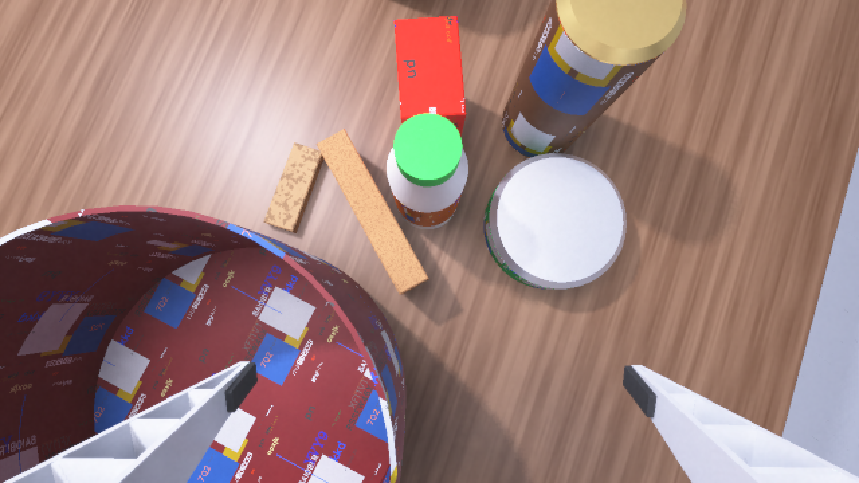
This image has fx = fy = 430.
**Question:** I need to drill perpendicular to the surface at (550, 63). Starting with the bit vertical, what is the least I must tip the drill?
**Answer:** 90 degrees.

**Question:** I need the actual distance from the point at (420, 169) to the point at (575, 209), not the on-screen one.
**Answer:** 12 cm.

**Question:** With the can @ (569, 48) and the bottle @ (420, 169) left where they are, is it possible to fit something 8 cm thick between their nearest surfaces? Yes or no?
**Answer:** No.

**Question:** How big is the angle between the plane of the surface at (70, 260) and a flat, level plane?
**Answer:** 89 degrees.

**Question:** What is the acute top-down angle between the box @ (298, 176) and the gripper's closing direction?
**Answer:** 72 degrees.

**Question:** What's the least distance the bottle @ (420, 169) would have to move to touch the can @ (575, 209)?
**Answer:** 2 cm.

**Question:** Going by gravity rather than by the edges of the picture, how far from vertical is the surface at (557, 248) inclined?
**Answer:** 90 degrees.

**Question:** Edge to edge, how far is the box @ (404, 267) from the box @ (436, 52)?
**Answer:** 3 cm.

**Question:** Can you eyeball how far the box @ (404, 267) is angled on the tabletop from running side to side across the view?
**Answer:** 61 degrees.

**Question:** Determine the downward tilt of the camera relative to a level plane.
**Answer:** 84 degrees.

